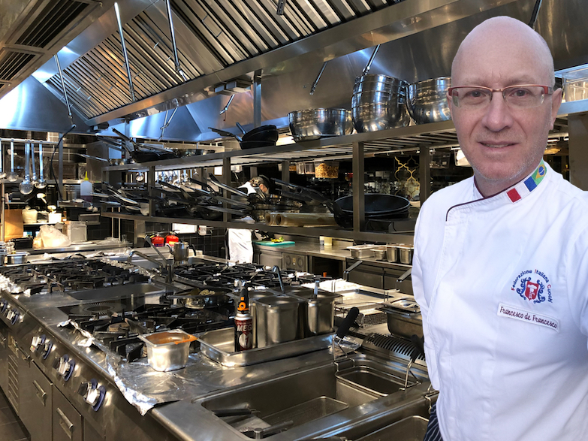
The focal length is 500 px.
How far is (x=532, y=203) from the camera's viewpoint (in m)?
1.05

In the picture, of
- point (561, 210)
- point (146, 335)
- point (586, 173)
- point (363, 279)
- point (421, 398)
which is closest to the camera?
point (561, 210)

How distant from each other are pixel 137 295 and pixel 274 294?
1411mm

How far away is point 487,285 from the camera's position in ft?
3.55

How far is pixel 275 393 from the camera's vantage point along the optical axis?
76.7 inches

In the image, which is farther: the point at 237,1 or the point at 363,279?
the point at 363,279

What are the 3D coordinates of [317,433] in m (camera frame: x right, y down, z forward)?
(0.07, 0.64, 1.49)

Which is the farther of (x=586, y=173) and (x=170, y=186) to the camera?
(x=170, y=186)

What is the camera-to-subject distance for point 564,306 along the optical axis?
3.14 ft

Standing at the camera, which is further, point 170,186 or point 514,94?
point 170,186

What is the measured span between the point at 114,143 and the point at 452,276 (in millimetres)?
3495

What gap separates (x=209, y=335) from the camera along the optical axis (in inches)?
96.2

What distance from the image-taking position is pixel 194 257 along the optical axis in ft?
17.0

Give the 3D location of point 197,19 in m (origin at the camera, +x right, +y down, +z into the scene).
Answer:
(-0.58, -1.21, 2.98)

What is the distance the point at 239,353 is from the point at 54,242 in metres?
5.27

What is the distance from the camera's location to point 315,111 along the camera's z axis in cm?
216

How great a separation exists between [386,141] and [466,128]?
960 millimetres

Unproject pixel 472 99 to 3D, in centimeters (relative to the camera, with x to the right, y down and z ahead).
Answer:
(38, -26, 107)

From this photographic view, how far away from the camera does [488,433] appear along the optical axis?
3.62 feet

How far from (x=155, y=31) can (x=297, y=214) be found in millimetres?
1932

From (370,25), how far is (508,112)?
3.00 feet

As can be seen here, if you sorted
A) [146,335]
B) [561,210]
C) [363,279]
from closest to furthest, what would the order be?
[561,210] → [146,335] → [363,279]

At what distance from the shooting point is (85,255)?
5613mm
